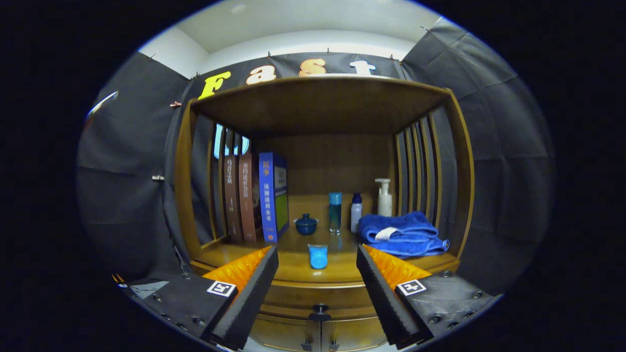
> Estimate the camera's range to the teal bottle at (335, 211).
In camera coordinates, the teal bottle at (335, 211) has a depth of 463 mm.
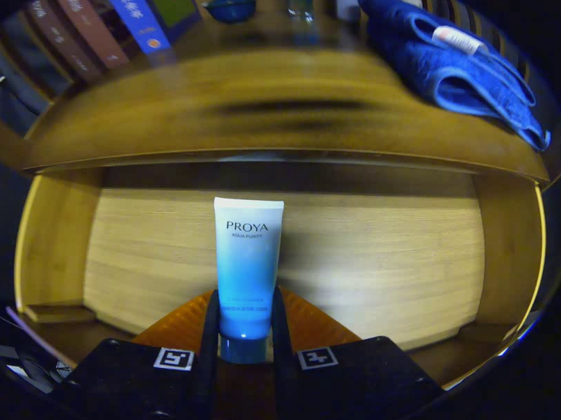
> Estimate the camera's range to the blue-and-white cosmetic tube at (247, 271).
In camera coordinates, the blue-and-white cosmetic tube at (247, 271) has a depth of 112 mm.
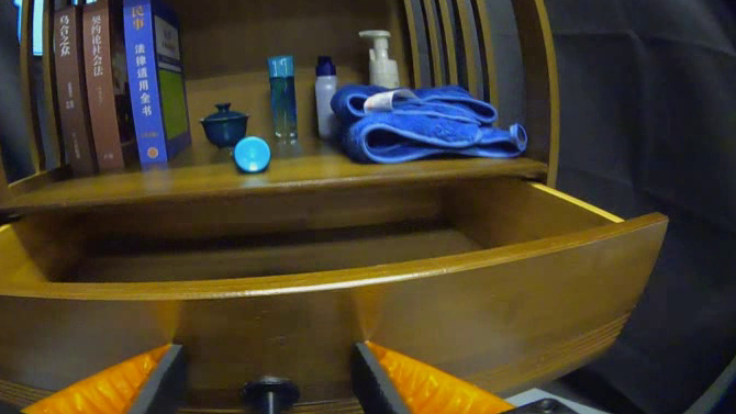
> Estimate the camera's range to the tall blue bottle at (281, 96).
In camera coordinates, the tall blue bottle at (281, 96) has a depth of 474 mm.
